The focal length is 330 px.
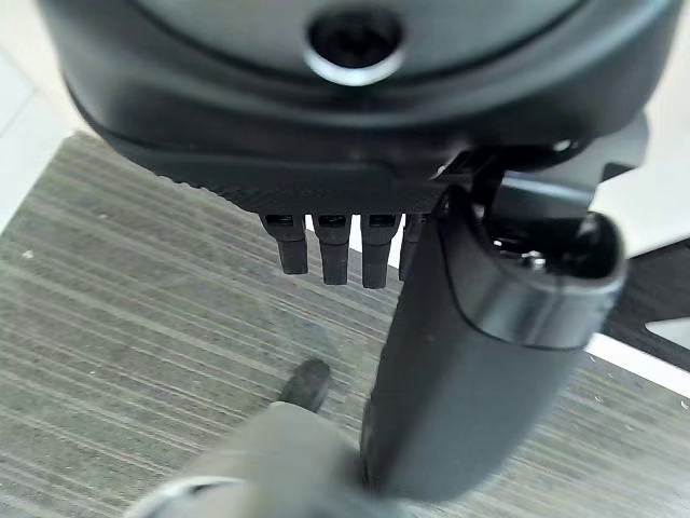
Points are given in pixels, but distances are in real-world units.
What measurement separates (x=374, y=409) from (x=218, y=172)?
0.068 meters

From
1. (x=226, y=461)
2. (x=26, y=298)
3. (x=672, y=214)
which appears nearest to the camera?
(x=226, y=461)

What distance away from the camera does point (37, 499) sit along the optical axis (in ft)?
1.462

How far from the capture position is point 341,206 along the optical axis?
0.087 metres

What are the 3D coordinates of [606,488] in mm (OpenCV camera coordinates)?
(460, 404, 603)

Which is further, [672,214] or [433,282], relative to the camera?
[672,214]

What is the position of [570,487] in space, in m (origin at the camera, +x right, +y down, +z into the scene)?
(0.383, 0.391, 0.590)

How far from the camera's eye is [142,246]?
527mm

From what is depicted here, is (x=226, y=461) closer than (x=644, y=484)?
Yes

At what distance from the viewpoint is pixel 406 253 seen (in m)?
0.143

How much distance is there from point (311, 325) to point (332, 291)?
0.069 metres

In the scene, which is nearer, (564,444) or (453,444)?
(453,444)

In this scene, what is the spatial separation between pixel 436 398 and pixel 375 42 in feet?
0.205

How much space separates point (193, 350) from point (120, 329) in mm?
112

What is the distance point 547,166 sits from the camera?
0.058m

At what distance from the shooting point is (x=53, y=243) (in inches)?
19.74

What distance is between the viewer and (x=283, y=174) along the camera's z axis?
2.50 inches

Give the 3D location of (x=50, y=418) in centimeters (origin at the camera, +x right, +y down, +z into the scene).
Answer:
(-44.9, 21.1, 46.3)

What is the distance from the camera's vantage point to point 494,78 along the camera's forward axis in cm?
4.5

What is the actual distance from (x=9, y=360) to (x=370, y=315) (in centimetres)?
54.5

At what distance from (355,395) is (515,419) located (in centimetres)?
52.1

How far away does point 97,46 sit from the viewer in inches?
1.64

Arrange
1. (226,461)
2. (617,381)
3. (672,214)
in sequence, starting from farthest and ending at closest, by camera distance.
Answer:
(617,381)
(672,214)
(226,461)
